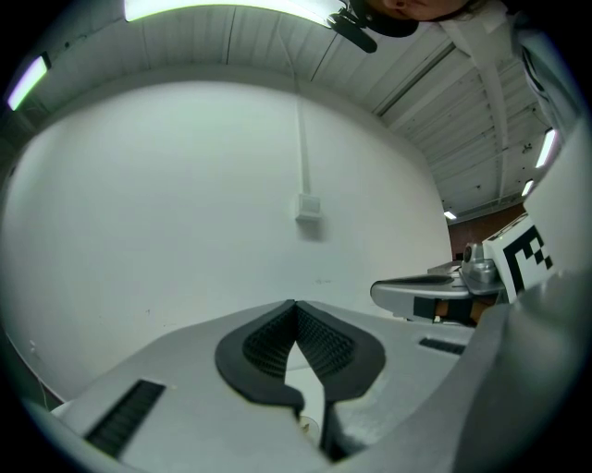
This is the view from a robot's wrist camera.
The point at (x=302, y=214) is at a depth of 18 inches.
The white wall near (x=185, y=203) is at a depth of 14 inches.
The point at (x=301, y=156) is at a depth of 22 inches.
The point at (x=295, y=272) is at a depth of 17 inches.
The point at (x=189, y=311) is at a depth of 12 inches.
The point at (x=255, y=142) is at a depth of 19 inches.
